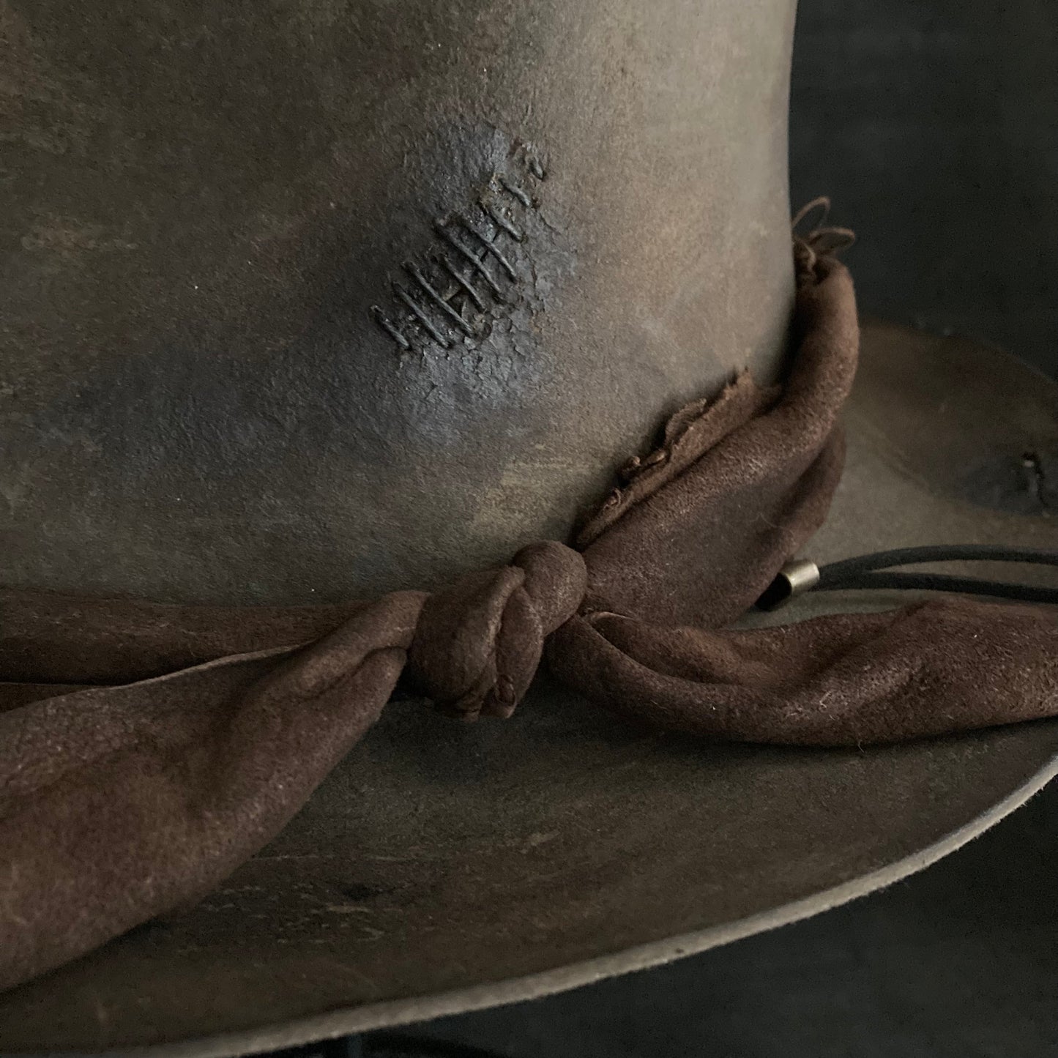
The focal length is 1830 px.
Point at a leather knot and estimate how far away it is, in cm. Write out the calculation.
Position in the image: (493, 630)
Endpoints: (425, 696), (575, 553)
Size in the image = √((575 − 425)² + (696 − 553)²) = 207 px
Physical size ≈ 3.4 cm
Depth = focal length × physical size ÷ size in the image = 1830 × 3.4 ÷ 207 = 30.1 cm
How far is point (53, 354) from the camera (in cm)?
30.1
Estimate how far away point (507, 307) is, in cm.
31.7
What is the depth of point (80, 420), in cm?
30.5
